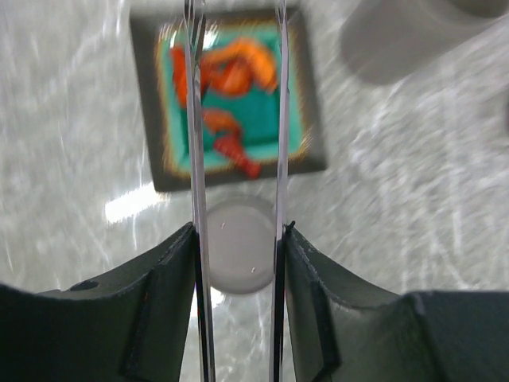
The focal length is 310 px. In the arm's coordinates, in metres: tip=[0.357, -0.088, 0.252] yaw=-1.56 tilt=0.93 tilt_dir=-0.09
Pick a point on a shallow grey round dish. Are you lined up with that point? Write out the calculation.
Shallow grey round dish: at (239, 222)
Where the gripper would land if lowered straight down: (224, 215)
Gap right in the image ≈ 0.019 m
Gap up in the image ≈ -0.008 m
Image right, in the arm's axes = (cos(yaw), sin(yaw)) = (cos(-1.56), sin(-1.56)) = (0.011, -1.000)
Image up, in the arm's axes = (-sin(yaw), cos(yaw)) = (1.000, 0.011)
Move = gap right * image right + gap up * image up = 0.019 * (0.011, -1.000) + (-0.008) * (1.000, 0.011) = (-0.008, -0.019) m
New position = tip + move = (0.357, -0.088) + (-0.008, -0.019) = (0.349, -0.107) m
Length of the move = sqrt((-0.008)^2 + (-0.019)^2) = 0.021 m
Lined up (within 0.02 m)? 0.021 >= 0.02, so no
